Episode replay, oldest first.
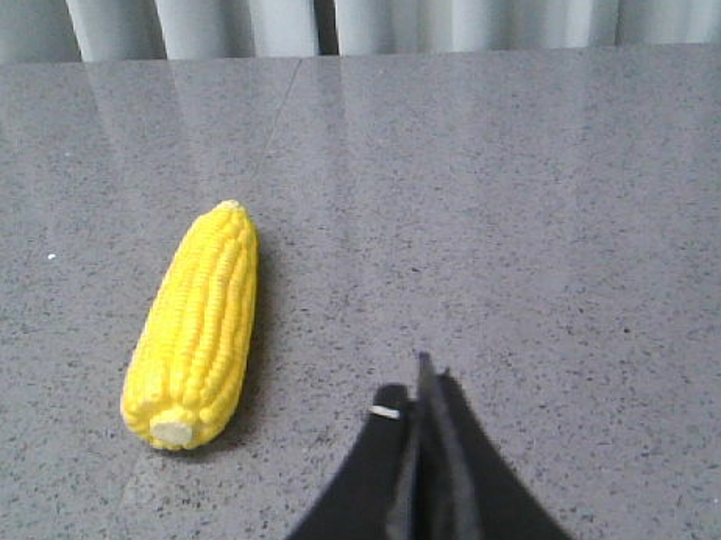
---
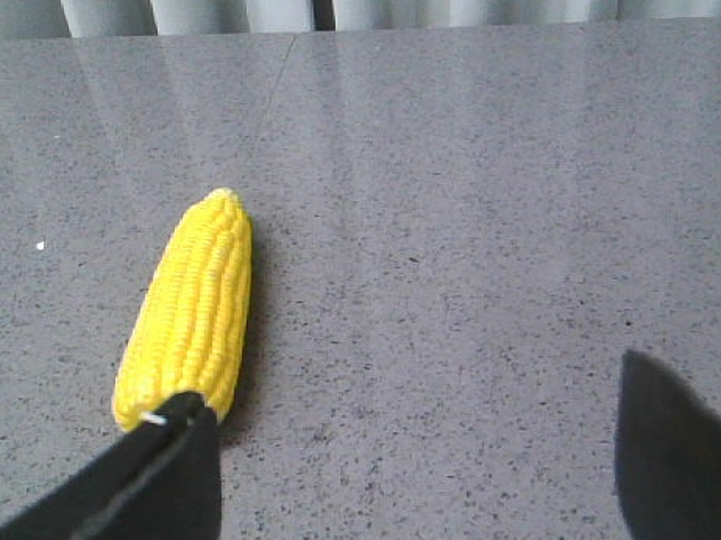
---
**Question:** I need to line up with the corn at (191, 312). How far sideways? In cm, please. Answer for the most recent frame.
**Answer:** left: 10.3 cm

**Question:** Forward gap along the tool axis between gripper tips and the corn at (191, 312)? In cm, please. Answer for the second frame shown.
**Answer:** 21.8 cm

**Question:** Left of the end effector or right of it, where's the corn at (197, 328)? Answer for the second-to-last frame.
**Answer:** left

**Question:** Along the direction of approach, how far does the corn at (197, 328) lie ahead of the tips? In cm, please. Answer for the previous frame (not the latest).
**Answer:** 21.6 cm

